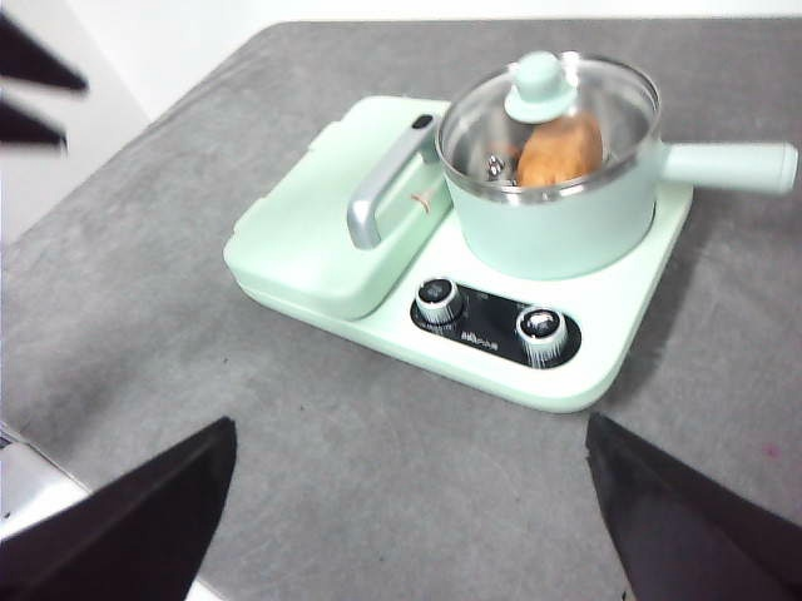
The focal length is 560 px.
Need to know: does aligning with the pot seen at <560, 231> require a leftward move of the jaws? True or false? false
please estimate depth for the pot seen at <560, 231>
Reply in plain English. It's about 15.2 inches away.
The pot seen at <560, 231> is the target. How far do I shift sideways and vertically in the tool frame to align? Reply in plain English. Shift 4.0 inches to the right and 1.0 inches down.
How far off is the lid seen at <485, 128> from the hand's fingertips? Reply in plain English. That's about 14.2 inches.
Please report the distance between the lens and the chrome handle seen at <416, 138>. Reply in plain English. 18.5 inches.
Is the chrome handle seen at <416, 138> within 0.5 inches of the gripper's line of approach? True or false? false
